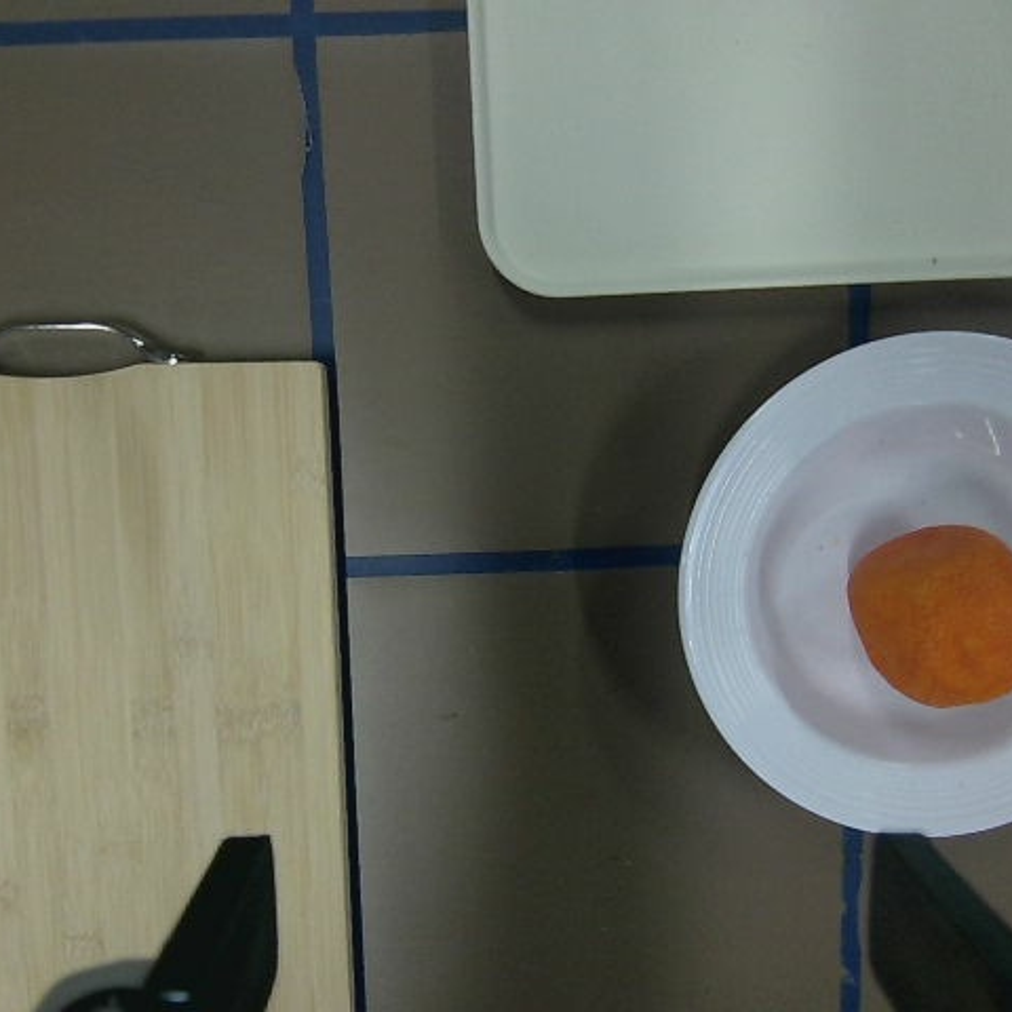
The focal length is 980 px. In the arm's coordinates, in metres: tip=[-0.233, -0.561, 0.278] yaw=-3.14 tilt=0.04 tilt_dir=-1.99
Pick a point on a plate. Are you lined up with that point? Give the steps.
Plate: pixel (916, 431)
Going straight down, the gripper lands at: (510, 583)
Error right in the picture: about 0.179 m
Error up in the picture: about 0.068 m
Picture right, in the arm's axes = (cos(yaw), sin(yaw)) = (cos(-3.14), sin(-3.14)) = (-1.000, -0.002)
Picture up, in the arm's axes = (-sin(yaw), cos(yaw)) = (0.002, -1.000)
Move = error right * picture right + error up * picture up = 0.179 * (-1.000, -0.002) + 0.068 * (0.002, -1.000) = (-0.179, -0.068) m
Target = tip + move = (-0.233, -0.561) + (-0.179, -0.068) = (-0.412, -0.629) m
Length of the move = sqrt((-0.179)^2 + (-0.068)^2) = 0.191 m
Lined up (within 0.02 m)? 0.191 >= 0.02, so no
